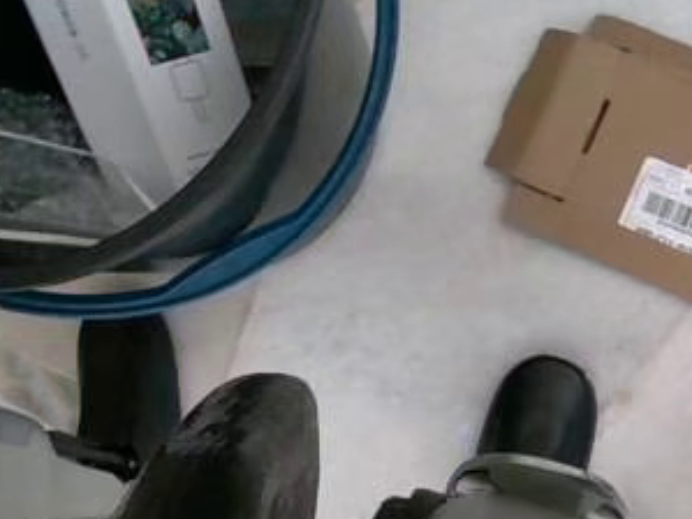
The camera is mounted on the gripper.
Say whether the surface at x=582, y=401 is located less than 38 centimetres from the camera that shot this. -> no
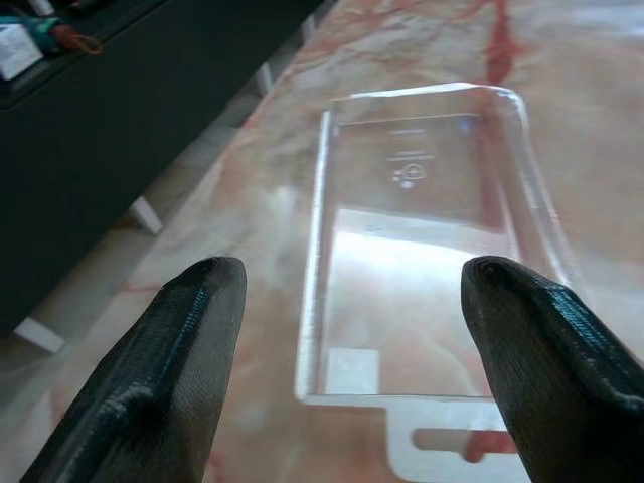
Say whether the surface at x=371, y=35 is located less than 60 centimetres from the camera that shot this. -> yes
